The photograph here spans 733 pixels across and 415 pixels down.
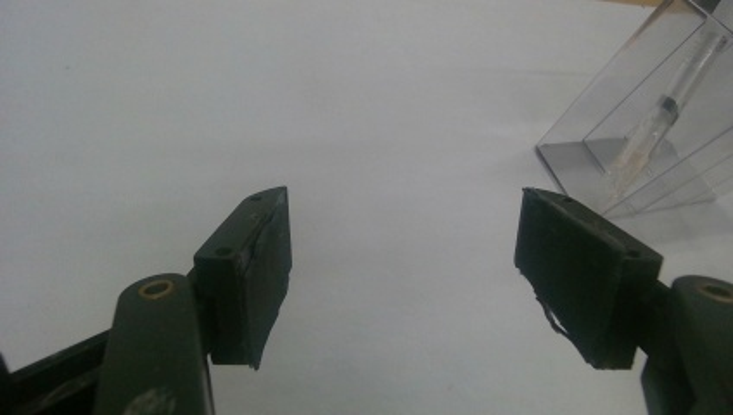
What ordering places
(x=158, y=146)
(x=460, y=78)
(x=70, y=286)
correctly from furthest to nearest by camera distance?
(x=460, y=78)
(x=158, y=146)
(x=70, y=286)

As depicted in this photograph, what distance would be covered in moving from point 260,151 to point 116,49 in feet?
0.324

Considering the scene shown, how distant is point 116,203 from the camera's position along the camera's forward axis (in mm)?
152

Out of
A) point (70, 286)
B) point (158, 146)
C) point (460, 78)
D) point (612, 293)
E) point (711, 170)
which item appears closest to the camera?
point (612, 293)

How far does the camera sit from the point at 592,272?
7.6 centimetres

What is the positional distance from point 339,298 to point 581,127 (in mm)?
171

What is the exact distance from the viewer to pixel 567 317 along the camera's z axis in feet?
0.272

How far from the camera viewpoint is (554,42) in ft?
1.060

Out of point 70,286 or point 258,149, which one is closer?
point 70,286

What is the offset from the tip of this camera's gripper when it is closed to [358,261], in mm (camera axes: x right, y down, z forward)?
(-13, 22, 52)

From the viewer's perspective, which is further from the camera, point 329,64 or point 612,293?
point 329,64

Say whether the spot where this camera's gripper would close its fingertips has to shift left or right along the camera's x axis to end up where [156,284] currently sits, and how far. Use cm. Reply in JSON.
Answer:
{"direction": "left", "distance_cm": 4.9}

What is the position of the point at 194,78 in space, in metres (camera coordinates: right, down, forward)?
(-0.092, -0.069, 0.199)

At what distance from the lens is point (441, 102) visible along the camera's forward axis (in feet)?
0.785

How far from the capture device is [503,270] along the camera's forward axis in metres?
0.180

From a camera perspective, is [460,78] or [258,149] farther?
[460,78]

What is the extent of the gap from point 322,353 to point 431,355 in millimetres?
44

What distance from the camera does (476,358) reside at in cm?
15.3

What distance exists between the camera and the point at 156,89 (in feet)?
0.620

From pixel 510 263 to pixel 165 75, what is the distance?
7.93 inches

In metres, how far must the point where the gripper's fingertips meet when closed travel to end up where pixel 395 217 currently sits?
0.071

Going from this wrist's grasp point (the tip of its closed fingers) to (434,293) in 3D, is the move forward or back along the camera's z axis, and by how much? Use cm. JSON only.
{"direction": "forward", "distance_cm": 5.3}

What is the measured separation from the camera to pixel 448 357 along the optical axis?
0.151m

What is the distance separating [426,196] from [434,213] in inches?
0.42

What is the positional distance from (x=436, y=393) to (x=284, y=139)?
135mm

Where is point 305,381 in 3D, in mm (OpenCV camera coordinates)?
(-22, 62, 133)

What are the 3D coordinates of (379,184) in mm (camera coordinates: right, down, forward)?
(6, -12, 190)
